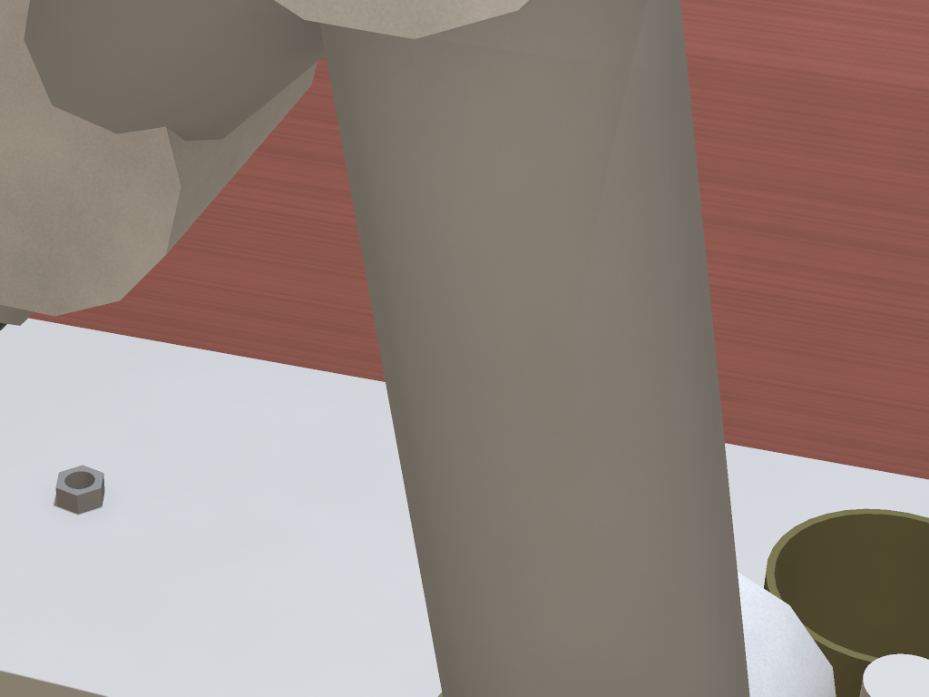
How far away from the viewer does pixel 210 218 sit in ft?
4.031

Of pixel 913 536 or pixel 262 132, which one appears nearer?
pixel 262 132

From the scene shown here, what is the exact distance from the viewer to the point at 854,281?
114.6 cm

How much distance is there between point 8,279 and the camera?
65.6 cm

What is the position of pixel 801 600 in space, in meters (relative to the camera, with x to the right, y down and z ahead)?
(0.125, 0.093, 0.855)

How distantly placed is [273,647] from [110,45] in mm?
391

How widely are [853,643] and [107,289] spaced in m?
0.361

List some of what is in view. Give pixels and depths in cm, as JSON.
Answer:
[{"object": "nut", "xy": [80, 489], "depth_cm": 98.4}]

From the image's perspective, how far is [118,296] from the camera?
647mm

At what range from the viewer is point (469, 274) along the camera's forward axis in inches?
19.65

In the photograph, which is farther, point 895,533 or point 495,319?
point 895,533

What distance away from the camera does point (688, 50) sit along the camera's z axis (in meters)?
1.105

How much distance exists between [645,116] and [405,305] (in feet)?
0.227

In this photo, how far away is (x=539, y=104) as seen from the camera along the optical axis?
47.8 centimetres

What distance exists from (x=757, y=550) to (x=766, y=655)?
1.195 feet

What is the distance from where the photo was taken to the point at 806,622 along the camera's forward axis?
86.3 cm

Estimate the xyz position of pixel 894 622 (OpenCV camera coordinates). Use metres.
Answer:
(0.162, 0.103, 0.867)

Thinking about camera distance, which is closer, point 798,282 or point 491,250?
point 491,250
